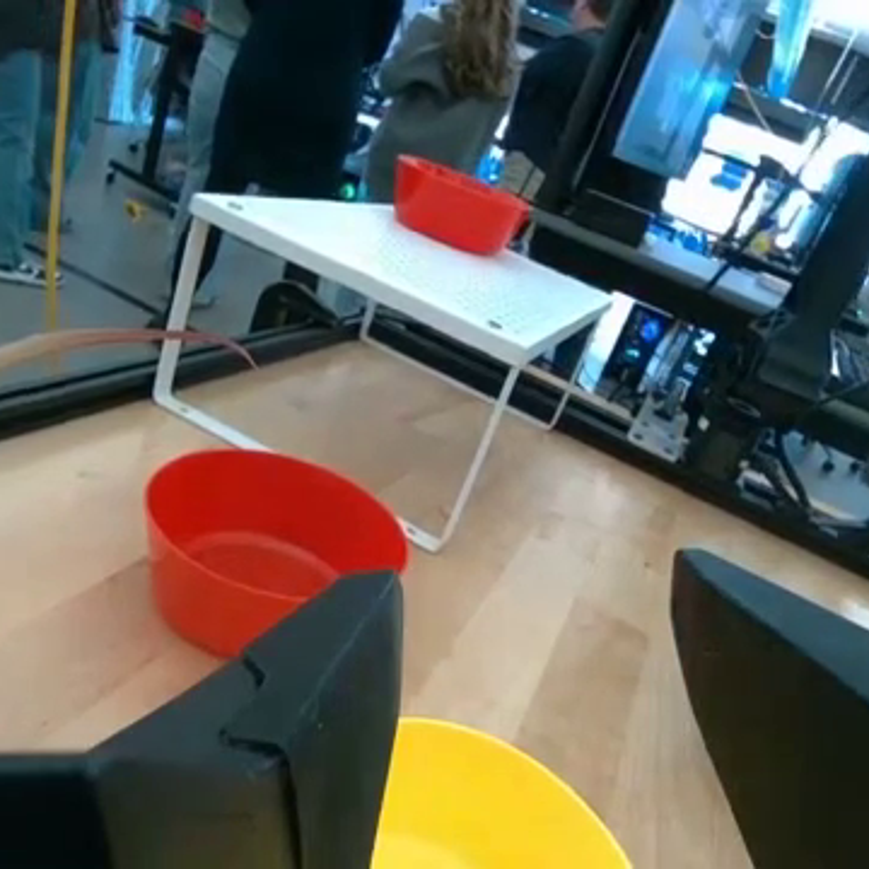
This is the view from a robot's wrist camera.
Does pushing the gripper 20 cm ahead make its fingertips overshoot the white perforated rack at pixel [341, 249]? (Y/N) -> N
Right or left — which way should the gripper go to back away from the white perforated rack at pixel [341, 249]? -> right
Tell me if the yellow bowl at pixel [481, 812] is up or down from the white perforated rack at pixel [341, 249] in this photo. -> down
The white perforated rack at pixel [341, 249] is the target. Which way does the yellow bowl at pixel [481, 812] have to move in the image to reach it, right or left? -> left
which direction in depth does the yellow bowl at pixel [481, 812] travel to get to the white perforated rack at pixel [341, 249]: farther from the camera or closer to it? -> farther
